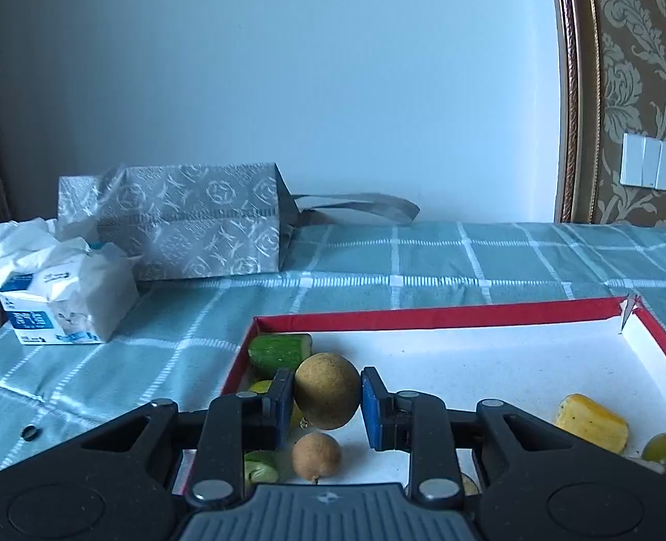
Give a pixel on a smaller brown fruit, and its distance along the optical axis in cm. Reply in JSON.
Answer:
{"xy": [315, 456], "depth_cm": 18.0}

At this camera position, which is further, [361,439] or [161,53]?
[161,53]

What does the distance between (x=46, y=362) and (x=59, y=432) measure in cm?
11.1

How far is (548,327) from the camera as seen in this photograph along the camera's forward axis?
0.272 meters

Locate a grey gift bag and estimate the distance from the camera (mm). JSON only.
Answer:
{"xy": [191, 224], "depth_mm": 406}

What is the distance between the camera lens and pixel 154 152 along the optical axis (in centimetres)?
68.5

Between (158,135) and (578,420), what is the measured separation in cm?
77.3

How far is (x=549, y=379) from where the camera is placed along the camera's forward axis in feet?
0.773

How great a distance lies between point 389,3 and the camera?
528 millimetres

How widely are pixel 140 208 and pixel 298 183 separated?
0.339m

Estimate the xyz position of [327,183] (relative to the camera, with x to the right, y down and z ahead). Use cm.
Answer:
(-1.0, -15.7, 68.1)

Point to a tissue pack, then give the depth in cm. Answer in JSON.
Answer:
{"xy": [57, 296], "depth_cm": 28.8}

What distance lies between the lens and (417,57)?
56.5 cm

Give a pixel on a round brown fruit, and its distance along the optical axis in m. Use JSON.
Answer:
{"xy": [326, 390], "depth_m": 0.127}

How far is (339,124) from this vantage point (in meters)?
0.634

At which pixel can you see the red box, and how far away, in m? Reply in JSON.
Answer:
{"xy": [434, 312], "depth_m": 0.280}

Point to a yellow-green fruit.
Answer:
(665, 451)

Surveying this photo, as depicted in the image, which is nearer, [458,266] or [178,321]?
[178,321]

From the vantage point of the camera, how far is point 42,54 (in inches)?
23.20

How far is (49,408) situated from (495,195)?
0.714 m

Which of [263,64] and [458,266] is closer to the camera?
[458,266]

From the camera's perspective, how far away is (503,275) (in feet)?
1.244

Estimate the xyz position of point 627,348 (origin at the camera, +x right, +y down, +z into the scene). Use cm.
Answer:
(24.6, 6.2, 24.8)
